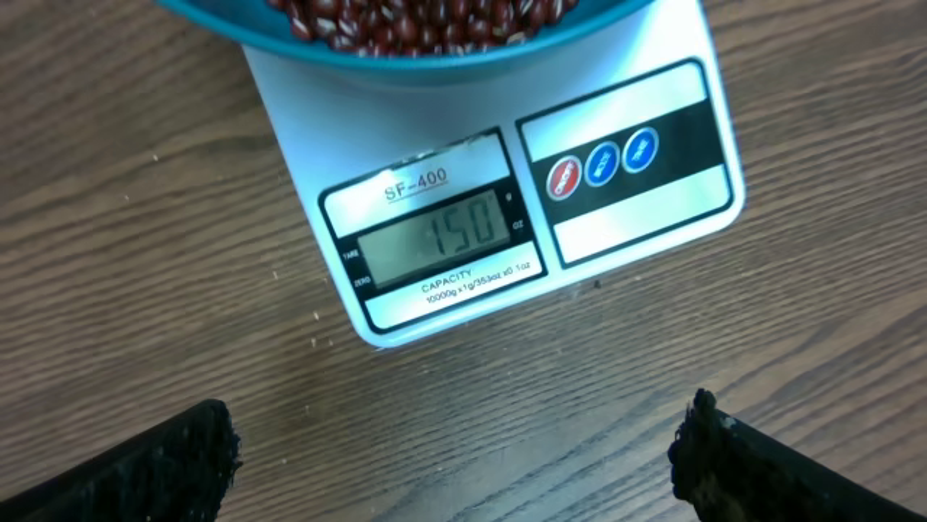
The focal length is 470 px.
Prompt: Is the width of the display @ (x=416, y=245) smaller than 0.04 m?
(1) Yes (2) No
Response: 1

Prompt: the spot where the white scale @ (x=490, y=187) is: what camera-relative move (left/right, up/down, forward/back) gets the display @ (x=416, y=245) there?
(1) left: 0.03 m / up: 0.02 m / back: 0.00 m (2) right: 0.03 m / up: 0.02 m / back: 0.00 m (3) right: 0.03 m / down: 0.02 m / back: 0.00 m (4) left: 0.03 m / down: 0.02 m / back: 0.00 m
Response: 2

